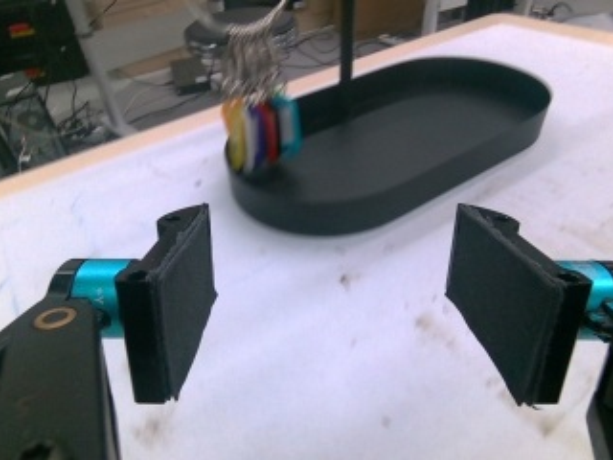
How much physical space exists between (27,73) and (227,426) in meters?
2.786

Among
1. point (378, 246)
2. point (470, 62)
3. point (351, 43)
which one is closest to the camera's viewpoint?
point (378, 246)

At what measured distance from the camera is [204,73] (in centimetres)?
216.9

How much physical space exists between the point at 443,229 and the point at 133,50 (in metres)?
1.759

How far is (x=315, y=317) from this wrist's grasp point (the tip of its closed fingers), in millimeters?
124

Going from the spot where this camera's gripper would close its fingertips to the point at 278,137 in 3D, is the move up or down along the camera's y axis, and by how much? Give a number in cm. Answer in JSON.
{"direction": "up", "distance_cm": 7.9}

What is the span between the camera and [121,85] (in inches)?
90.27

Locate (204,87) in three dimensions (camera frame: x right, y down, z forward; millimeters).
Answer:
(-533, -742, 2143)

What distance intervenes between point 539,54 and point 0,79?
5.791 ft

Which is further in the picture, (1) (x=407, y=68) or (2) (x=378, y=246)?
(1) (x=407, y=68)

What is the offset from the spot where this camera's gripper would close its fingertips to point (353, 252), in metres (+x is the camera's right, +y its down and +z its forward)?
(0.023, 0.007, 0.153)

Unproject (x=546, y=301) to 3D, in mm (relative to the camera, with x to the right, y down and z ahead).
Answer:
(42, 12, 73)

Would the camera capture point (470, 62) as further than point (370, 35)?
No

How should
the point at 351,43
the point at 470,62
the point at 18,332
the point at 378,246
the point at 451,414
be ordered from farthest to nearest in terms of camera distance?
the point at 470,62 → the point at 351,43 → the point at 378,246 → the point at 451,414 → the point at 18,332

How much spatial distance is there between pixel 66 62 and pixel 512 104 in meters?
2.616

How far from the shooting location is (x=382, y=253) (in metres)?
0.264

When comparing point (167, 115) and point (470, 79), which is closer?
point (470, 79)

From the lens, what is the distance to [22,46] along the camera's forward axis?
2.208 meters

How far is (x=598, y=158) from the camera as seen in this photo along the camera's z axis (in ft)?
1.081

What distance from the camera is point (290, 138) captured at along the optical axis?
0.324 m

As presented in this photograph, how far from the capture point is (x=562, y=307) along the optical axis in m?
0.071

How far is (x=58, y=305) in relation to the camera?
69mm

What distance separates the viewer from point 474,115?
0.395 m

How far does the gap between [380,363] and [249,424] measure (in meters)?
0.069

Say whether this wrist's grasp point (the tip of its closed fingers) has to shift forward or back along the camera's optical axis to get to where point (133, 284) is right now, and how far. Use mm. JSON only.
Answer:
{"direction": "back", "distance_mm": 44}

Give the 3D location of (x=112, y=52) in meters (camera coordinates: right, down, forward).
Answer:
(-0.769, -0.700, 1.613)

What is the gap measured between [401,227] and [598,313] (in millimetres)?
205
